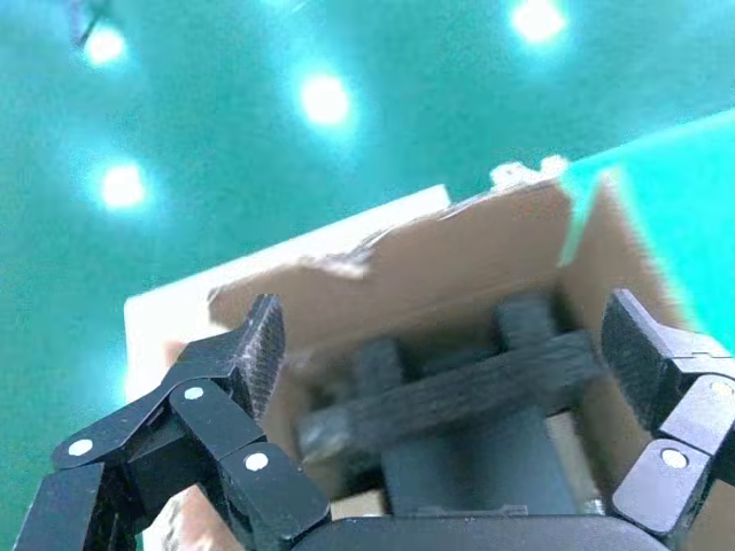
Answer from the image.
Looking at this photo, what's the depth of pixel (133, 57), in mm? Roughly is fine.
637 mm
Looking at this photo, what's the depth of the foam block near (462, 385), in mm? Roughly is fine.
270 mm
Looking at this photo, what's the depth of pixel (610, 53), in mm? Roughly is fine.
490 mm
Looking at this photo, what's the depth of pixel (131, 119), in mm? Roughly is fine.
609 mm
